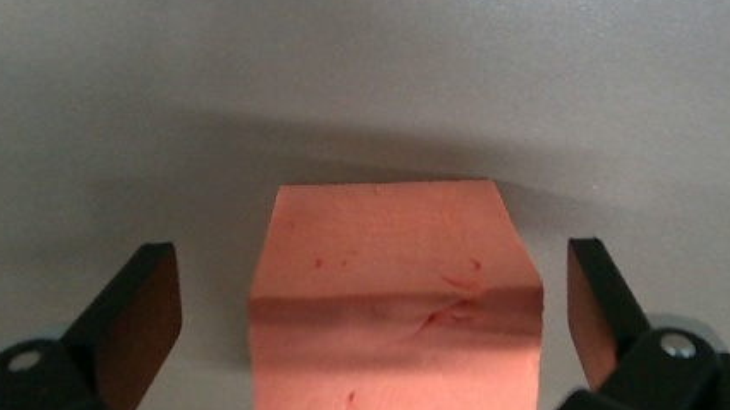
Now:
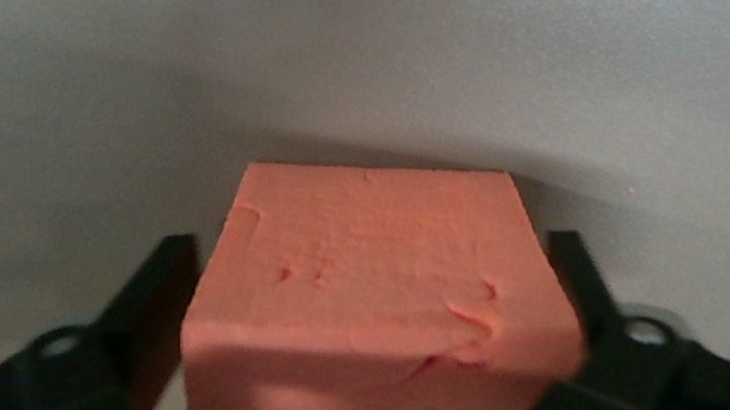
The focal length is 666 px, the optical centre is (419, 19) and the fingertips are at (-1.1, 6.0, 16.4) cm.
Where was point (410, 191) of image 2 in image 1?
[412, 198]
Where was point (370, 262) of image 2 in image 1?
[382, 252]
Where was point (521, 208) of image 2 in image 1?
[501, 205]
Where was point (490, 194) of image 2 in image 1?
[476, 196]
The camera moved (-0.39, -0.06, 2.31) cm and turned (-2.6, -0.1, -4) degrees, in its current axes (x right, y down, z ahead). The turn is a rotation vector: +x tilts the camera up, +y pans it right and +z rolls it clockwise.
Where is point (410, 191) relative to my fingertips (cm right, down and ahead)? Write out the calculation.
In image 1: (412, 198)
Lens distortion: small
With the camera's turn undone = (412, 198) rotated by (2.6, 0.1, 4) degrees = (402, 165)
Disparity in y = 165 − 191 = -26 px
Pixels from centre = 165 − 19 = 146 px
Depth = (focal length × move down − pixels from centre × move ahead) / disparity = (666 × (-0.06) − 146 × 2.31) / (-26) = (-39.96 − 337.26) / (-26) = -377.22 / (-26) = 14.5 cm
Right of the camera = (x − centre x) × depth / focal length = (410 − 419) × 14.5 / 666 = -0.2 cm
Down from the camera = (y − centre y) × depth / focal length = (191 − 19) × 14.5 / 666 = 3.7 cm
Offset = (right, down, depth) − fingertips = (-0.2, 3.7, 14.5) − (-1.1, 6.0, 16.4) = (0.9, -2.3, -1.9) cm
Between the fingers? no
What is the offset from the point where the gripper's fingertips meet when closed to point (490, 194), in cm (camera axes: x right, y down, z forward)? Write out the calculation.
In image 1: (476, 196)
Lens distortion: small
With the camera's turn undone = (476, 196) rotated by (2.6, 0.1, 4) degrees = (465, 168)
Disparity in y = 168 − 194 = -26 px
Pixels from centre = 168 − 19 = 149 px
Depth = (focal length × move down − pixels from centre × move ahead) / disparity = (666 × (-0.06) − 149 × 2.31) / (-26) = (-39.96 − 344.19) / (-26) = -384.15 / (-26) = 14.8 cm
Right of the camera = (x − centre x) × depth / focal length = (490 − 419) × 14.8 / 666 = 1.6 cm
Down from the camera = (y − centre y) × depth / focal length = (194 − 19) × 14.8 / 666 = 3.9 cm
Offset = (right, down, depth) − fingertips = (1.6, 3.9, 14.8) − (-1.1, 6.0, 16.4) = (2.7, -2.1, -1.6) cm
Between the fingers? no
